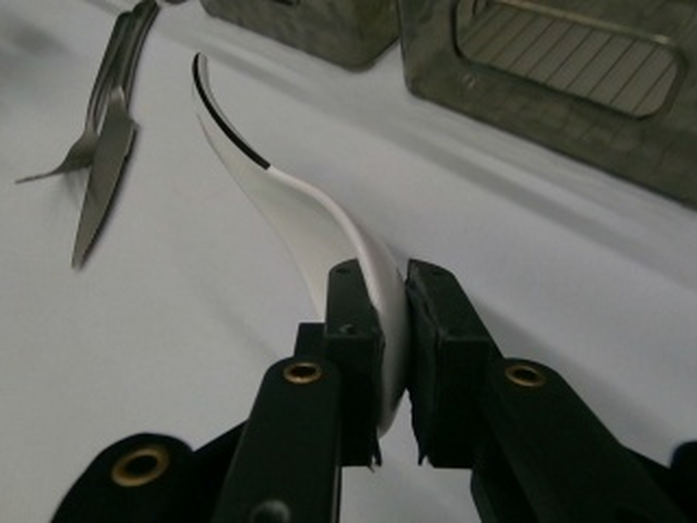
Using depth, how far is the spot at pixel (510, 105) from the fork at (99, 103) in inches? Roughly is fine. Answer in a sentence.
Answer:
distance from the spot at pixel (510, 105) to the fork at (99, 103) is roughly 10 inches
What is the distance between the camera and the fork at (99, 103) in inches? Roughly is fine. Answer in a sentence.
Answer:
The distance from the camera to the fork at (99, 103) is 11 inches.
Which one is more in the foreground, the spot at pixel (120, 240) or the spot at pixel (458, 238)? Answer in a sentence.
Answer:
From the camera's viewpoint, the closer of the spot at pixel (120, 240) and the spot at pixel (458, 238) is the spot at pixel (458, 238).
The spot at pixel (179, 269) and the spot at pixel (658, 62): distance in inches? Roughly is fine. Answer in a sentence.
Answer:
A straight line from the spot at pixel (179, 269) to the spot at pixel (658, 62) would be 9 inches long.
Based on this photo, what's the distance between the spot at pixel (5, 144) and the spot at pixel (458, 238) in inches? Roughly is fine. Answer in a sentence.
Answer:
The segment joining the spot at pixel (5, 144) and the spot at pixel (458, 238) has a length of 11 inches.
